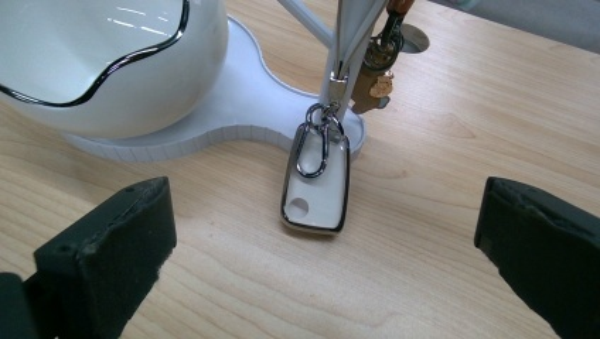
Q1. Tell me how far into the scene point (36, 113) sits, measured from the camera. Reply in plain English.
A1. Point (36, 113) lies at roughly 6in from the camera.

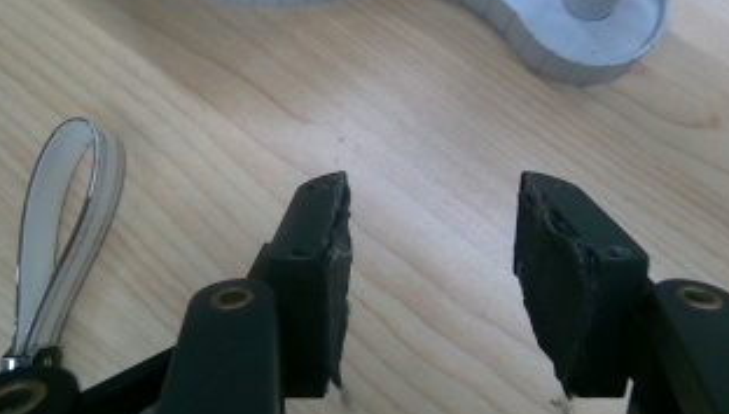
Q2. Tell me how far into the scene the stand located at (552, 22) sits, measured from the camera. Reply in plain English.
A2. The stand located at (552, 22) lies at roughly 7in from the camera.

